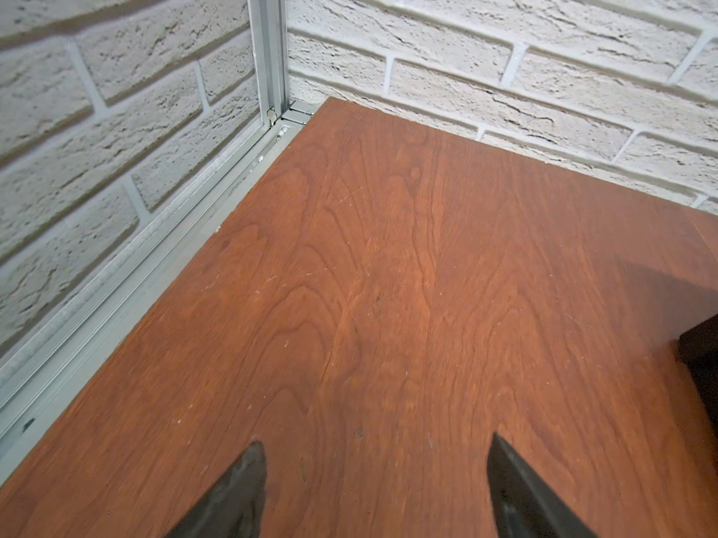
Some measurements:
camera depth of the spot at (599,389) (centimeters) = 21.1
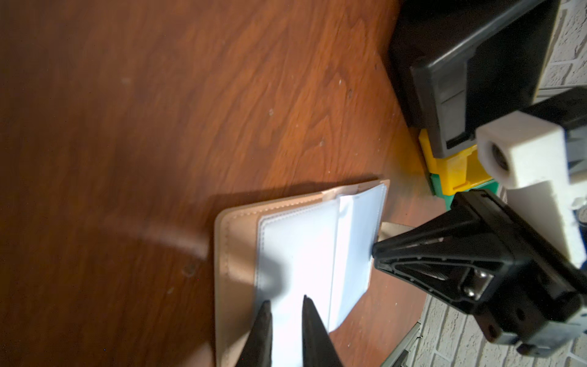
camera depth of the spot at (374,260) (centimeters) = 18.8
